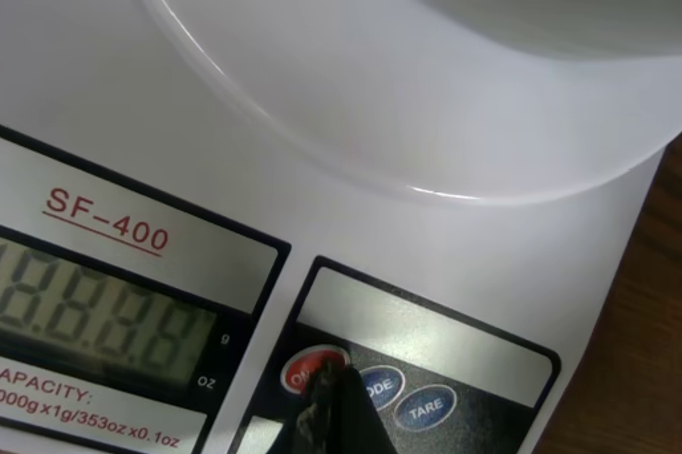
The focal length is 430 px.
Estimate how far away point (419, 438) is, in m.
0.103
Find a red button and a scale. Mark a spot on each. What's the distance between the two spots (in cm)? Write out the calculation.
Red button: at (305, 363), depth ≈ 9.5 cm
Scale: at (178, 247), depth ≈ 8.6 cm
Difference across the image ≈ 3.6 cm
Depth difference = 9.5 - 8.6 = 0.9 cm
Distance = sqrt(difference across the image^2 + depth difference^2) = sqrt(3.6^2 + 0.9^2) = 3.7 cm
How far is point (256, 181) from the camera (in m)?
0.086
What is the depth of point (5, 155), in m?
0.078
